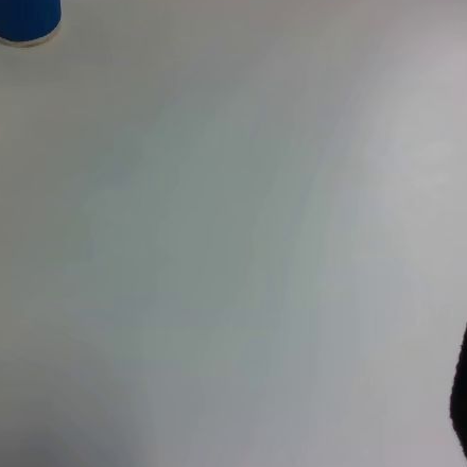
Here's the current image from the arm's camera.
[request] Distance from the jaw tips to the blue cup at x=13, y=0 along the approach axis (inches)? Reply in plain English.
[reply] In the gripper's forward direction, the gap from the tips to the blue cup at x=13, y=0 measures 15.2 inches.
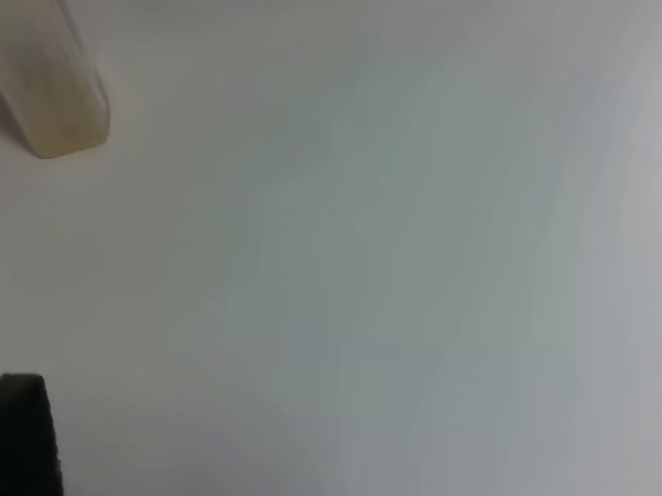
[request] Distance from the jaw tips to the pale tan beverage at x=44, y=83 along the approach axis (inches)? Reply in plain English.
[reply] In the gripper's forward direction, the gap from the tips to the pale tan beverage at x=44, y=83 measures 11.1 inches.
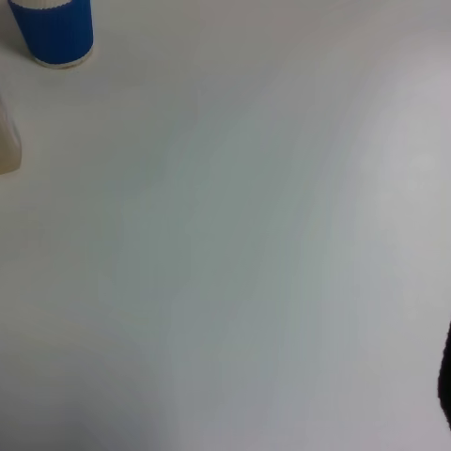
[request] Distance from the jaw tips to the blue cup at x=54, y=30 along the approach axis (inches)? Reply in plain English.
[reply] In the gripper's forward direction, the gap from the tips to the blue cup at x=54, y=30 measures 15.3 inches.
